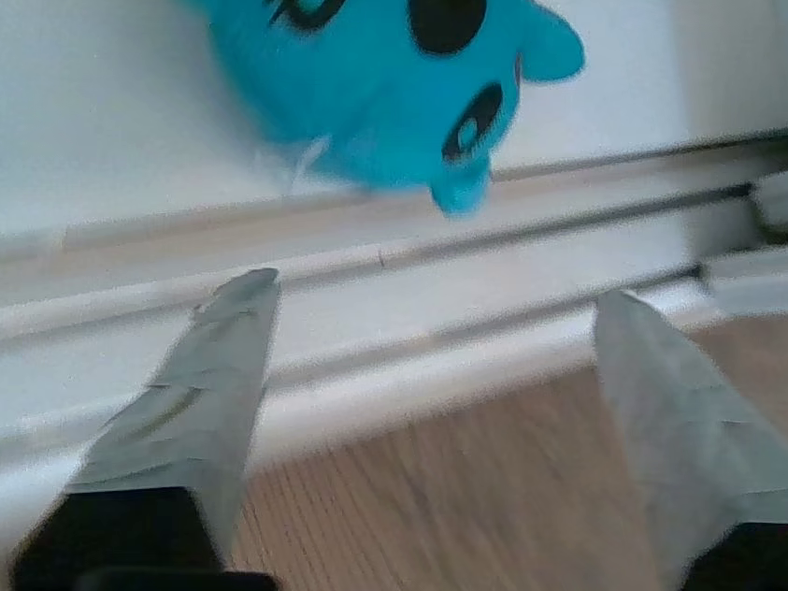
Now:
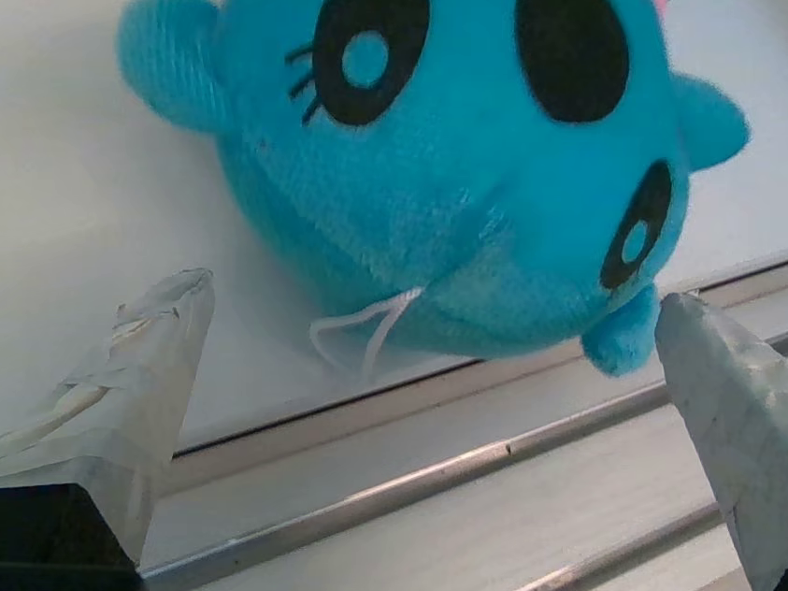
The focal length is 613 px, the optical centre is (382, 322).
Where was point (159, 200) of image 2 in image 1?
[141, 30]
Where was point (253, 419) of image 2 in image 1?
[203, 212]
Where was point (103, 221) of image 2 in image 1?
[96, 41]
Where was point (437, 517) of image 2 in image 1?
[324, 296]
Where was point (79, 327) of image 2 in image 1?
[78, 124]
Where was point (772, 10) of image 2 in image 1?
out of view
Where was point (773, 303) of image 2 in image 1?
[590, 188]
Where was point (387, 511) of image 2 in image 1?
[290, 288]
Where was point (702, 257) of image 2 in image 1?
[547, 145]
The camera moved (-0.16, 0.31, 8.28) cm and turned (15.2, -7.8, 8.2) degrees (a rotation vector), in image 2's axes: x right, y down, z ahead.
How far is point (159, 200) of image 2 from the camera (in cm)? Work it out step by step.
In image 1: (141, 30)
Lens distortion: small
Without the rotation = (141, 30) rotated by (-15.2, 7.8, -8.2) degrees = (224, 245)
Disparity in x = 224 - 159 = 65 px
Pixels from centre = 224 - 382 = -158 px
Depth = (focal length * move right - pixels from centre * move ahead) / disparity = (613 * (-0.16) - (-158) * 8.28) / 65 = (-98.08 - (-1308.24)) / 65 = 1210.16 / 65 = 18.6 cm
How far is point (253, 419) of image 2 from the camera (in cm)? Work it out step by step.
In image 1: (203, 212)
Lens distortion: small
Without the rotation = (203, 212) rotated by (-15.2, 7.8, -8.2) degrees = (290, 396)
Disparity in x = 290 - 253 = 37 px
Pixels from centre = 290 - 382 = -92 px
Depth = (focal length * move right - pixels from centre * move ahead) / disparity = (613 * (-0.16) - (-92) * 8.28) / 37 = (-98.08 - (-761.76)) / 37 = 663.68 / 37 = 17.9 cm
